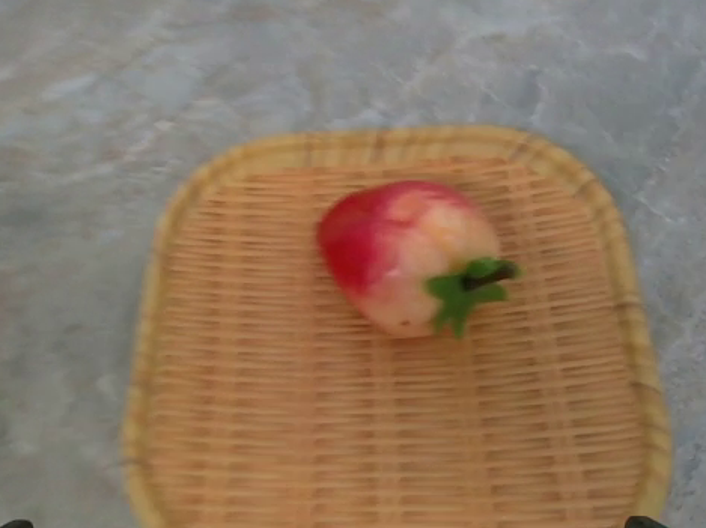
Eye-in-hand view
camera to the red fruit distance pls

~8.2 in.

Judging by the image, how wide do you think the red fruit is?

~2.3 in.

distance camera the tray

~8.5 in.

